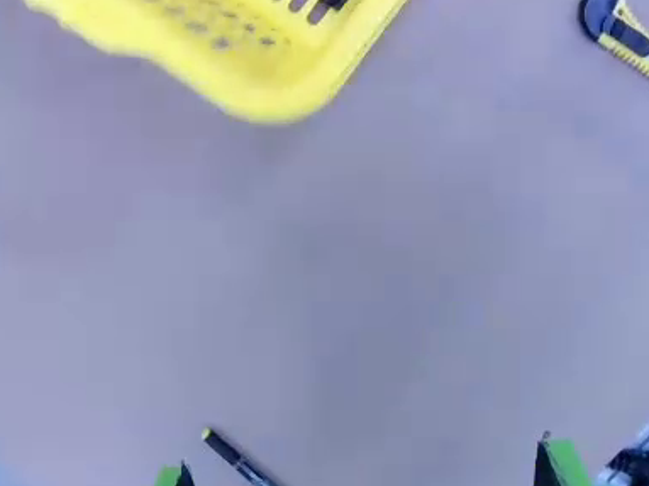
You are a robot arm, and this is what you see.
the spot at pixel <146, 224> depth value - 0.407 meters
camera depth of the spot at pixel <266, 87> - 0.195 meters
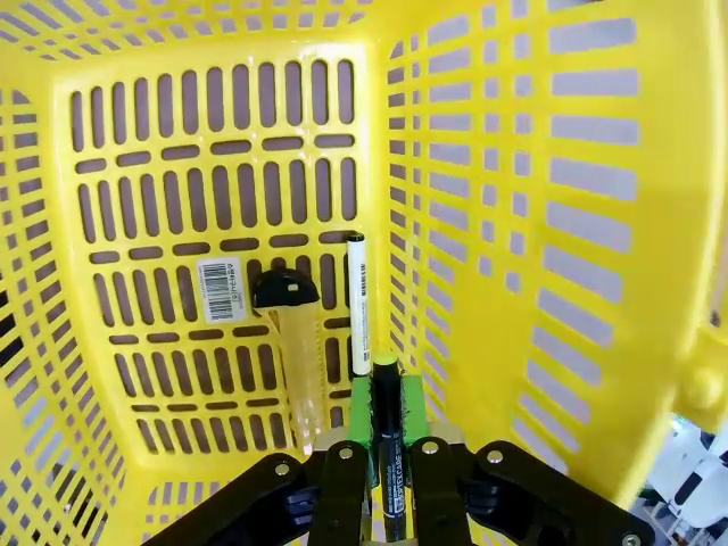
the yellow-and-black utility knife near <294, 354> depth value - 0.233 meters
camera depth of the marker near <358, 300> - 0.236 meters
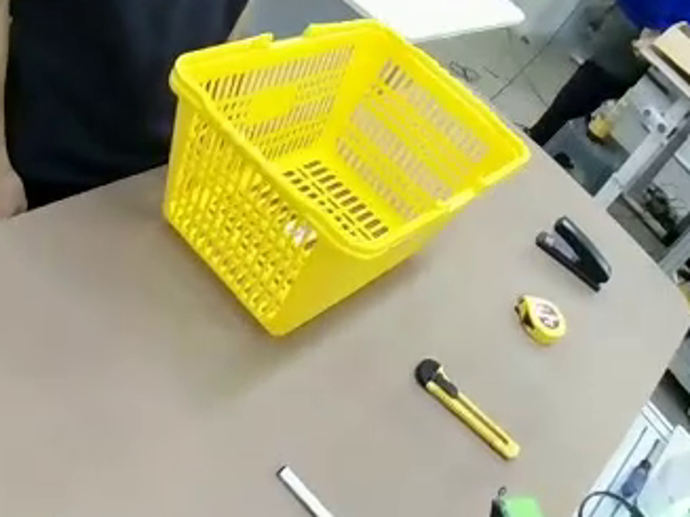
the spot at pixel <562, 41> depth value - 4.247 meters
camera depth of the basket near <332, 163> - 0.978 meters
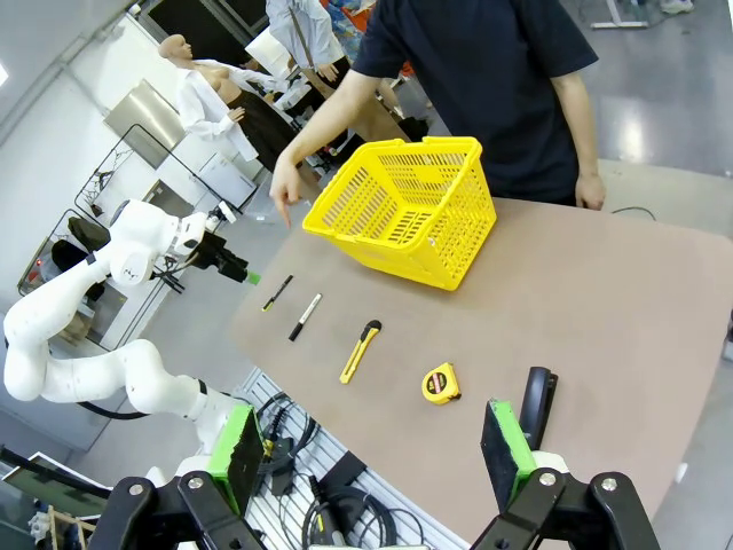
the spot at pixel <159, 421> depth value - 2.956 meters
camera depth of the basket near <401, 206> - 1.004 meters
